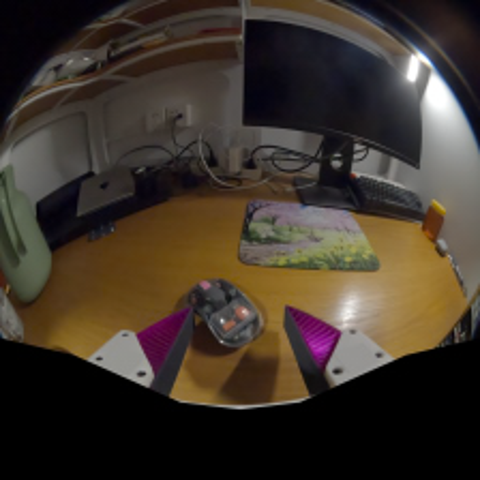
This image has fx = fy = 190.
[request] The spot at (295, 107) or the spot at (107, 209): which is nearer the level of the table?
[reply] The spot at (107, 209) is lower.
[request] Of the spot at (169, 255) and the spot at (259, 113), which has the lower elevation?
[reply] It's the spot at (169, 255).
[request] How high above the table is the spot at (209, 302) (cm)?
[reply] Its height is 2.9 cm.
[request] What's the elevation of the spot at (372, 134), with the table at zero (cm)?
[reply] Its height is 22.0 cm.
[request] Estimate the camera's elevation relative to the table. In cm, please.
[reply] It's 20.7 cm up.
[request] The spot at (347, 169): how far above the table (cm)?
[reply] Its height is 8.3 cm.
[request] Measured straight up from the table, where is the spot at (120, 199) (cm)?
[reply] Its height is 4.1 cm.
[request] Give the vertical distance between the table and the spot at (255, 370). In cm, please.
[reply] Its height is 0.0 cm.
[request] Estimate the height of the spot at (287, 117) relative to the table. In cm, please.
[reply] It's 20.8 cm up.
